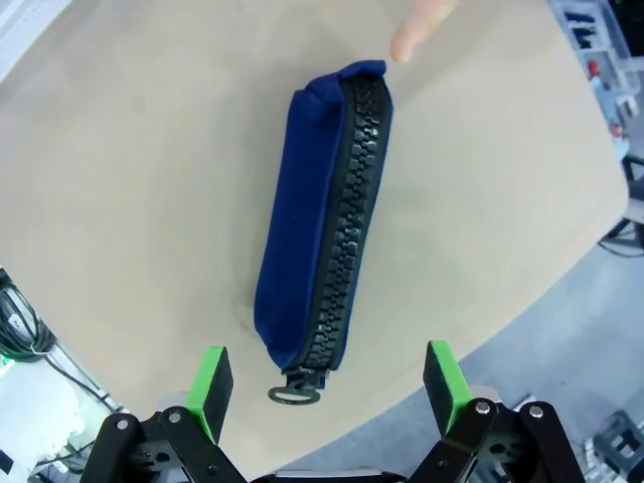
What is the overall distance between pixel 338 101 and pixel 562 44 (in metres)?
0.265

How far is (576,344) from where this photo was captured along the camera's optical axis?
155.5 centimetres

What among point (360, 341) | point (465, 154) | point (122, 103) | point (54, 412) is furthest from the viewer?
point (54, 412)

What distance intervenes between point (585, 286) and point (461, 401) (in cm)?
184.1

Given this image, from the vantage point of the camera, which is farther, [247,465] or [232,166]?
[247,465]

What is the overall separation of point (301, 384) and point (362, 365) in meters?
0.116

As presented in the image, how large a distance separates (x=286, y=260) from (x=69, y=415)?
0.481 metres

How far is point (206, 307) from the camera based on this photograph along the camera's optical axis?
0.998ft

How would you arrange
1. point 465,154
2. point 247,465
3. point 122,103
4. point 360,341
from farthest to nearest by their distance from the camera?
point 247,465 → point 360,341 → point 465,154 → point 122,103

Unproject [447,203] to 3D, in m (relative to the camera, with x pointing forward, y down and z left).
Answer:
(0.300, -0.038, -0.107)

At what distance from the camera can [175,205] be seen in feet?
0.911

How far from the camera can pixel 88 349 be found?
305 millimetres

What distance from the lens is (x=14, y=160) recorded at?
0.808 ft

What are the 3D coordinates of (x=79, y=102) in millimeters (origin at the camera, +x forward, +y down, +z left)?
(243, -123, 203)

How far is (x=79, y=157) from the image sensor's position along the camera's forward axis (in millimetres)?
256

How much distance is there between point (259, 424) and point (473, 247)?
27.5 centimetres

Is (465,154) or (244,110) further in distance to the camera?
(465,154)

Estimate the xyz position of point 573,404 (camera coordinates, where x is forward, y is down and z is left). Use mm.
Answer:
(1702, 943, -1520)

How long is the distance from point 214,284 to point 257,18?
0.220 meters

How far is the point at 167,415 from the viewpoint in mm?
92

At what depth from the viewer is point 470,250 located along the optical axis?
0.314 metres

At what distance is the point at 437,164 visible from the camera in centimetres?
28.9

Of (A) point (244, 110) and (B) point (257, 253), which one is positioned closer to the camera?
(A) point (244, 110)
